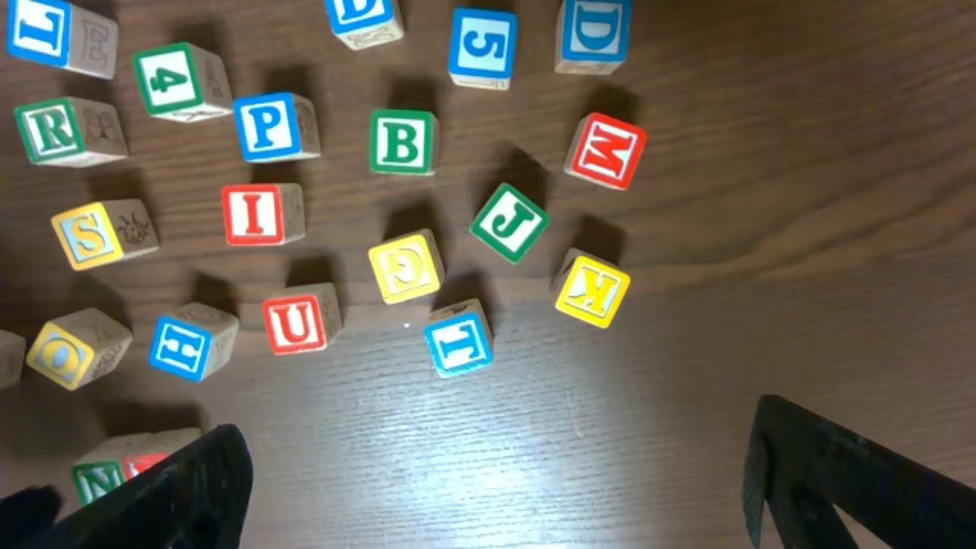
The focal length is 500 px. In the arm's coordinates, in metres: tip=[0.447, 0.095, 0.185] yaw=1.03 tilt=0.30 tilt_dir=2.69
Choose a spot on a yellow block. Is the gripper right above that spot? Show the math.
Yellow block: at (598, 282)
Spot straight below the gripper: (493, 288)
Gap right in the picture ~ 0.054 m
Gap up in the picture ~ 0.009 m
Picture right, in the arm's axes = (cos(yaw), sin(yaw)) = (cos(1.03), sin(1.03)) = (0.515, 0.857)
Picture up, in the arm's axes = (-sin(yaw), cos(yaw)) = (-0.857, 0.515)
Move = gap right * picture right + gap up * picture up = 0.054 * (0.515, 0.857) + 0.009 * (-0.857, 0.515) = (0.020, 0.051) m
Goal = tip + move = (0.447, 0.095) + (0.020, 0.051) = (0.467, 0.146) m
Length of the move = sqrt(0.020**2 + 0.051**2) = 0.055 m
Lined up (within 0.02 m)? 0.055 >= 0.02, so no
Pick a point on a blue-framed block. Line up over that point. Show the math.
Blue-framed block: at (465, 40)
Spot straight below the gripper: (493, 288)
Gap right in the picture ~ -0.013 m
Gap up in the picture ~ 0.125 m
Picture right, in the arm's axes = (cos(yaw), sin(yaw)) = (cos(1.03), sin(1.03)) = (0.515, 0.857)
Picture up, in the arm's axes = (-sin(yaw), cos(yaw)) = (-0.857, 0.515)
Move = gap right * picture right + gap up * picture up = -0.013 * (0.515, 0.857) + 0.125 * (-0.857, 0.515) = (-0.114, 0.053) m
Goal = tip + move = (0.447, 0.095) + (-0.114, 0.053) = (0.333, 0.148) m
Length of the move = sqrt((-0.114)**2 + 0.053**2) = 0.126 m
Lined up before moving (within 0.02 m)? 0.126 >= 0.02, so no
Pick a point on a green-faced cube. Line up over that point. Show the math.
Green-faced cube: at (180, 75)
Spot straight below the gripper: (493, 288)
Gap right in the picture ~ -0.152 m
Gap up in the picture ~ 0.109 m
Picture right, in the arm's axes = (cos(yaw), sin(yaw)) = (cos(1.03), sin(1.03)) = (0.515, 0.857)
Picture up, in the arm's axes = (-sin(yaw), cos(yaw)) = (-0.857, 0.515)
Move = gap right * picture right + gap up * picture up = -0.152 * (0.515, 0.857) + 0.109 * (-0.857, 0.515) = (-0.172, -0.074) m
Goal = tip + move = (0.447, 0.095) + (-0.172, -0.074) = (0.275, 0.021) m
Length of the move = sqrt((-0.172)**2 + (-0.074)**2) = 0.187 m
Lined up before moving (within 0.02 m)? 0.187 >= 0.02, so no
